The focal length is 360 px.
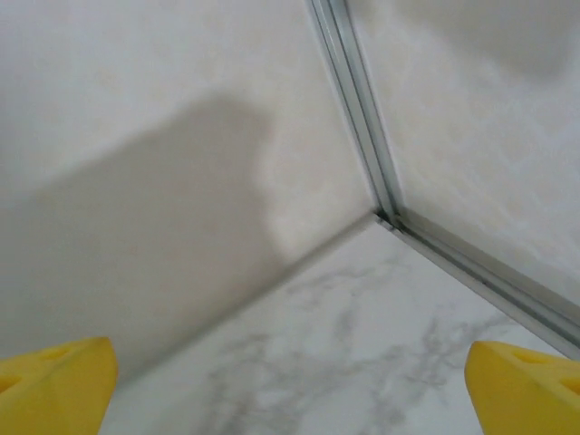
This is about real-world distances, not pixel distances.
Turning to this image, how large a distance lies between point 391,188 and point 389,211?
4.0 centimetres

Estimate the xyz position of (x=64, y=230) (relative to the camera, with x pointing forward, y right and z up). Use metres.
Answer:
(0.407, -0.259, -0.012)

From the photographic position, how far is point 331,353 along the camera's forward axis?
1.363 feet

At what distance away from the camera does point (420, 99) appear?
1.263 feet

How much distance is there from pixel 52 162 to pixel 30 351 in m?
0.26

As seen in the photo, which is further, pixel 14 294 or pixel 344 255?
pixel 344 255

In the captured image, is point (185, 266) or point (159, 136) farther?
point (185, 266)

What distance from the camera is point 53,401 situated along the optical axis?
0.07m

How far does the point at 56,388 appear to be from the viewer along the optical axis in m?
0.07

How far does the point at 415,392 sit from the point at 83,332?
1.374 ft

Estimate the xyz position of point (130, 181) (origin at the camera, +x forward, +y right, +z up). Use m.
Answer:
(0.416, -0.186, 0.045)

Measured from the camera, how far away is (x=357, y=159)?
1.771ft

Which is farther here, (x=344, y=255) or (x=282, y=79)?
(x=344, y=255)

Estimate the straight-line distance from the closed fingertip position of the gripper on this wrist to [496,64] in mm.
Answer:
294

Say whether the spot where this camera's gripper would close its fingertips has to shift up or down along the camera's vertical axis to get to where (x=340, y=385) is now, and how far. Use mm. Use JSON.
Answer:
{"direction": "down", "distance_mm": 142}

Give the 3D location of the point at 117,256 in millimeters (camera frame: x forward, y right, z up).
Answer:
(447, -217, -45)

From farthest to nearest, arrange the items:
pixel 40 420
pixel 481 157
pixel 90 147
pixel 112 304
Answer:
pixel 112 304, pixel 90 147, pixel 481 157, pixel 40 420

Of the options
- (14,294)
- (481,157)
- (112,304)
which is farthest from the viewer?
(112,304)

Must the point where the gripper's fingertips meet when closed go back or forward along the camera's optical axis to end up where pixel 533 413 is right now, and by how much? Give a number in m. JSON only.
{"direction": "back", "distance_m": 0.024}

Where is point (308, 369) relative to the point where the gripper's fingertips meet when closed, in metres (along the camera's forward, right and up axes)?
(0.319, 0.021, -0.137)

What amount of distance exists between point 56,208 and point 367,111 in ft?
1.30

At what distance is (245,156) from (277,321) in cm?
22.5

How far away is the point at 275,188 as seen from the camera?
19.74 inches

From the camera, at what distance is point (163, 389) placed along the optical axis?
47.4 centimetres

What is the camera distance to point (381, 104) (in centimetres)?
45.7

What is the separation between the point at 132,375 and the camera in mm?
522

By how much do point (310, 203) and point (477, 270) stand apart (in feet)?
0.79
